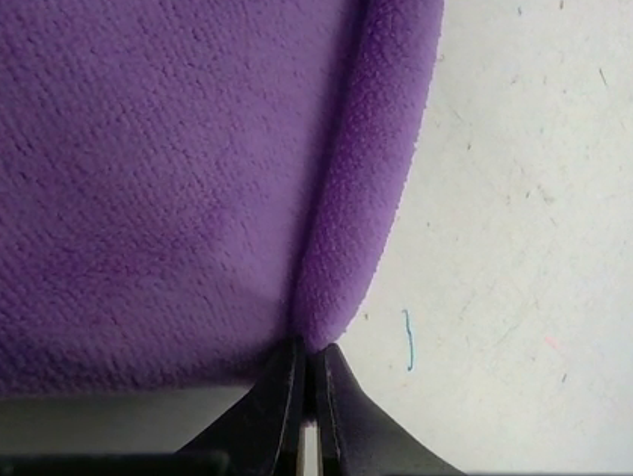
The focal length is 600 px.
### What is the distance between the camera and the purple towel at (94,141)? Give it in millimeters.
116 mm

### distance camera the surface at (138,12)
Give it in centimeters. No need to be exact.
12 cm

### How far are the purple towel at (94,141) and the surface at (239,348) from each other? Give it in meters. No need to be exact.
0.06 m

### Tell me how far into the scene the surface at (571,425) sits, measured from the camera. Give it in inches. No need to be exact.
12 in

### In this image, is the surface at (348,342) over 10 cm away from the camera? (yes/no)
Yes

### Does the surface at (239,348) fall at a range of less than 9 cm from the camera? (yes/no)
No

